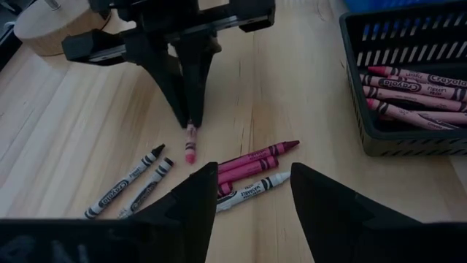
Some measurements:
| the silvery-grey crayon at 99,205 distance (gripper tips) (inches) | 6.1 |
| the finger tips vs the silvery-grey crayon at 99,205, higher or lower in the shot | higher |
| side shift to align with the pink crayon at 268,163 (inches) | right by 0.6 |
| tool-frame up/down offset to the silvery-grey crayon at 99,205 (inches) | down by 2.7 |
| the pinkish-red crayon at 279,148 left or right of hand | right |
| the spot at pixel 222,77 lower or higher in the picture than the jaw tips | higher |
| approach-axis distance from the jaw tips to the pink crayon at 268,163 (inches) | 2.7 |
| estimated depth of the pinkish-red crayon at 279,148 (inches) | 7.4 |
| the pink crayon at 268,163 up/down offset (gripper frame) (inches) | down by 1.1 |
